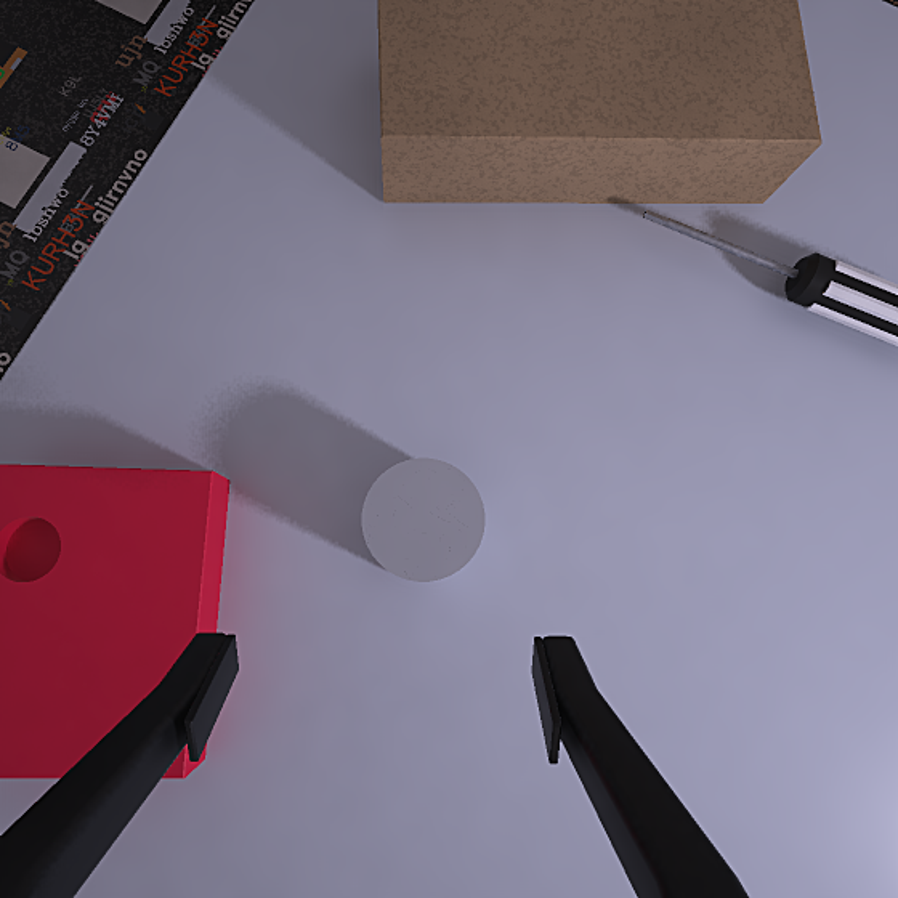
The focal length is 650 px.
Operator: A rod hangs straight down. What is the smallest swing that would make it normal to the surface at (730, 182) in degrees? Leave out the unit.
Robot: 90
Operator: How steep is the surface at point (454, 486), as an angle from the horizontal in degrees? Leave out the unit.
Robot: 0
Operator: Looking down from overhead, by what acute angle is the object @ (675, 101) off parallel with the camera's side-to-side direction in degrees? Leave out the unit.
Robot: 2
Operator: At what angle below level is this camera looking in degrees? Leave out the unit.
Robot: 78
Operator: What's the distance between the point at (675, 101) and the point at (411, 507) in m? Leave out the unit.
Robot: 0.183
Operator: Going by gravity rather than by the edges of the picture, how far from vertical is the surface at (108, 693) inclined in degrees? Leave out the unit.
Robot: 90
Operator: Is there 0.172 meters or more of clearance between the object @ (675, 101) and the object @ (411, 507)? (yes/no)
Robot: no
